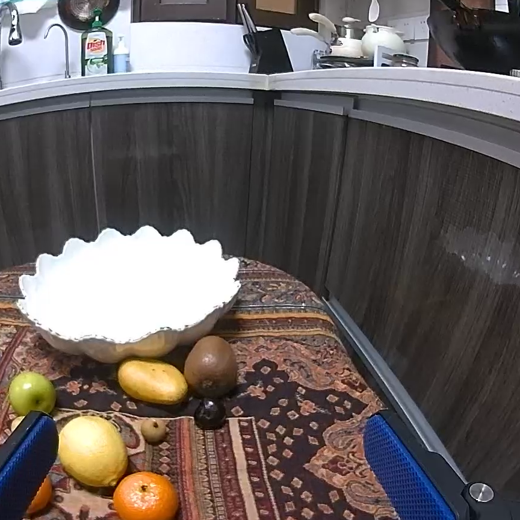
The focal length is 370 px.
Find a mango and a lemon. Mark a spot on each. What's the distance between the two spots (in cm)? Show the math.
Mango: at (145, 380), depth ≈ 35.1 cm
Lemon: at (92, 453), depth ≈ 25.6 cm
Difference across the image ≈ 4.8 cm
Depth difference = 35.1 - 25.6 = 9.5 cm
Distance = √(difference across the image² + depth difference²) = √(4.8² + 9.5²) = 10.6 cm
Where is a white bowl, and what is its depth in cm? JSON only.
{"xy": [112, 298], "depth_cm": 52.0}
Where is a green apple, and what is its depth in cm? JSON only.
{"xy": [32, 390], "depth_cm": 31.8}
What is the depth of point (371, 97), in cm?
43.1
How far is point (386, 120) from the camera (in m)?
0.412
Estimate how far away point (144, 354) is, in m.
0.373
